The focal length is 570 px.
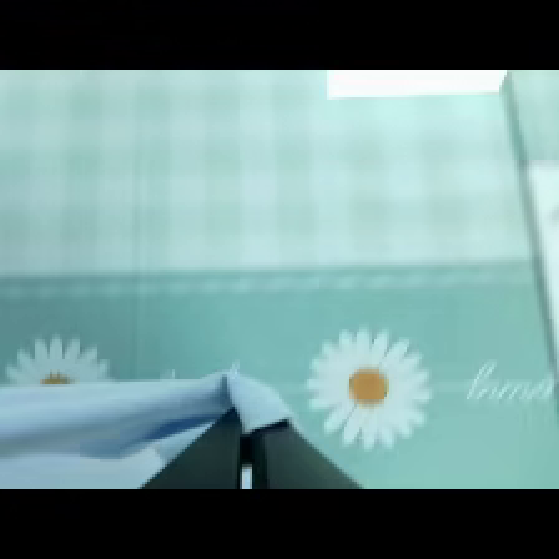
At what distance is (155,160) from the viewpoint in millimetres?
652

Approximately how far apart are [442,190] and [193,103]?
11.86 inches

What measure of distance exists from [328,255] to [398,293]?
0.08 m

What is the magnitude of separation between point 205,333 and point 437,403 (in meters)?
0.24

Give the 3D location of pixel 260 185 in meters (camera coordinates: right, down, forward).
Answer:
(0.020, -0.139, 0.637)

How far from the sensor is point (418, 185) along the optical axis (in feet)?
2.07

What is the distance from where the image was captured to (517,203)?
62.3 centimetres

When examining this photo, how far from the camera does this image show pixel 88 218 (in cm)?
64.2

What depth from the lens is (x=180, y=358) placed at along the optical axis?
0.59m

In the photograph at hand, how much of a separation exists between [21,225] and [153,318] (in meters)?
0.19

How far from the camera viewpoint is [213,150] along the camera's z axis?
0.65 m

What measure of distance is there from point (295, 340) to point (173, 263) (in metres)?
0.16

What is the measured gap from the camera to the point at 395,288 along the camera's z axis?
598 millimetres

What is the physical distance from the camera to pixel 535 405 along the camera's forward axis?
1.869 feet

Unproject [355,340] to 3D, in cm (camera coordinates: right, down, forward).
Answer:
(11.5, 3.1, 58.2)

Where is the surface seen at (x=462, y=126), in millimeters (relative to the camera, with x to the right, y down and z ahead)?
(249, -209, 648)

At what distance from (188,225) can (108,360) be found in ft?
0.56

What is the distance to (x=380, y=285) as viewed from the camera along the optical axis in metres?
0.60
